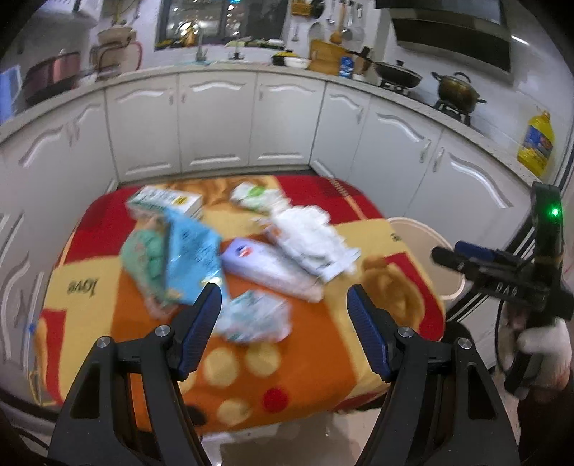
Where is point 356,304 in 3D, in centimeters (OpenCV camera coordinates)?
(3.6, 3.5, 10.1)

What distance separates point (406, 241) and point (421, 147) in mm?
454

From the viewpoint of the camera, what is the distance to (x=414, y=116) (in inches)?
27.88

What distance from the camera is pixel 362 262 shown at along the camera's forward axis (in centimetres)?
30.4

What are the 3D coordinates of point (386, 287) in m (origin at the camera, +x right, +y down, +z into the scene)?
(0.143, 0.073, 0.277)

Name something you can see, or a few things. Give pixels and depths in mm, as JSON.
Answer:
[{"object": "blanket-covered table", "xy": [305, 358], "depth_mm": 195}]

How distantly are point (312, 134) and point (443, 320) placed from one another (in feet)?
4.835

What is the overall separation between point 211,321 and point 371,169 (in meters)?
1.121

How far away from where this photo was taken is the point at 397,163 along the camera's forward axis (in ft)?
2.845

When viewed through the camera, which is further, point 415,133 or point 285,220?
point 415,133

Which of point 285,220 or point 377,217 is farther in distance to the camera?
point 377,217

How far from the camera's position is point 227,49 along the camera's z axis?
120.2cm

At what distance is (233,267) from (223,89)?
1.214 meters

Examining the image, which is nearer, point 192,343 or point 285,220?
point 192,343

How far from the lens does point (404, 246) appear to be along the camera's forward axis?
1.147 feet

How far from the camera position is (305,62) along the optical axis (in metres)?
1.145

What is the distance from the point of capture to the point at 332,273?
8.68 inches

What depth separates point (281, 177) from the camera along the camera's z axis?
45.1cm
